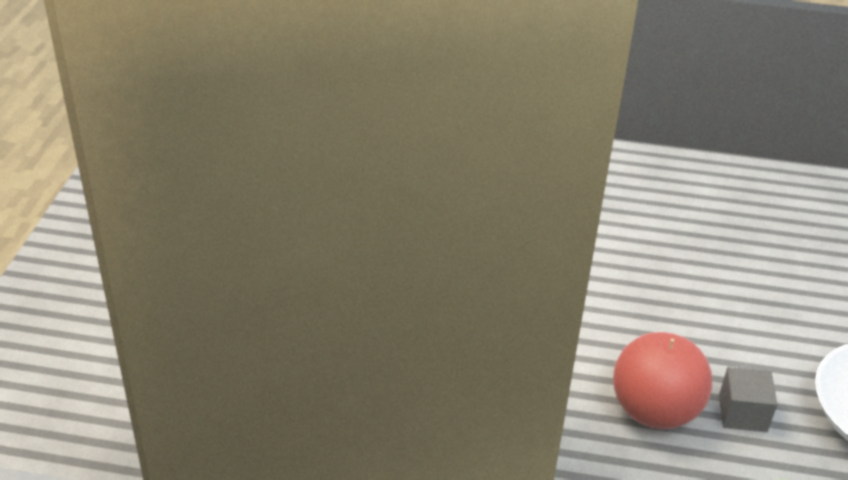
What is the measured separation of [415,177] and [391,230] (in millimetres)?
33

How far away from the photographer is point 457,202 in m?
0.54

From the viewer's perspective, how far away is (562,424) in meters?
0.66

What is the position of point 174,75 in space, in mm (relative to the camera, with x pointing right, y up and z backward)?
(-105, 69, -473)

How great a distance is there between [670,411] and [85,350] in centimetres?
51.4

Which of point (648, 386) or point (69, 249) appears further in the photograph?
point (69, 249)

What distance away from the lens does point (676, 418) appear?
0.92 meters

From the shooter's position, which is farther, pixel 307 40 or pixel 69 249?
pixel 69 249

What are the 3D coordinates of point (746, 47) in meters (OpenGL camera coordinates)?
(0.389, 0.232, -1.352)

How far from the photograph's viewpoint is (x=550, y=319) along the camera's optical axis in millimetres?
595

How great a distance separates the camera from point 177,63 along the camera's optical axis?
47.0 cm

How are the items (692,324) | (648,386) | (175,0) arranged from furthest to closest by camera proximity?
(692,324), (648,386), (175,0)

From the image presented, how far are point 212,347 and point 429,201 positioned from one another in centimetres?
14.2

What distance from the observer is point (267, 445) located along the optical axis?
0.64 meters

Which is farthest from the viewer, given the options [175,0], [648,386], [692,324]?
[692,324]

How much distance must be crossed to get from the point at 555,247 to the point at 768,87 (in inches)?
36.01

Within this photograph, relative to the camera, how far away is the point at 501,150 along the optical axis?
1.702 feet

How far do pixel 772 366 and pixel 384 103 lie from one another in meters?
0.65

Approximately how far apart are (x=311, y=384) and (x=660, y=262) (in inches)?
23.55

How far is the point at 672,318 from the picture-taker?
1.06 metres

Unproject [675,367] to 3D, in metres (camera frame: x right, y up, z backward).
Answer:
(0.205, -0.104, -0.912)

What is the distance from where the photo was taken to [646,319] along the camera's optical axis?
1.06 m

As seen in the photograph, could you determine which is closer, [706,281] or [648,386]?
[648,386]
